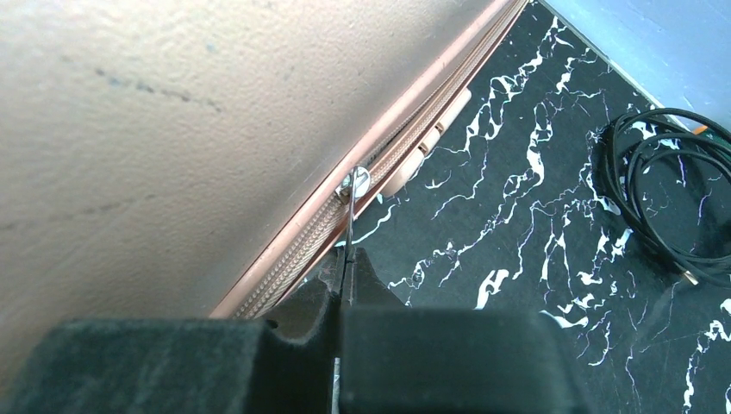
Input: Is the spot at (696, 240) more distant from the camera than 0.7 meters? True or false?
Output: False.
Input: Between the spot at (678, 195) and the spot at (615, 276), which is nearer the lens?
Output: The spot at (615, 276).
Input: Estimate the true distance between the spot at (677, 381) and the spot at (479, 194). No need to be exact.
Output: 0.21 meters.
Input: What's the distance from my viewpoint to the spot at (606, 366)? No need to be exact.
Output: 0.27 meters.
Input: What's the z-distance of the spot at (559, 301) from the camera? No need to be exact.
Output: 0.28 meters.
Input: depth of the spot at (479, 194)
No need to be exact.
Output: 0.29 meters.
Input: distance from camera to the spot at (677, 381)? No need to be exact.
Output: 0.29 meters.
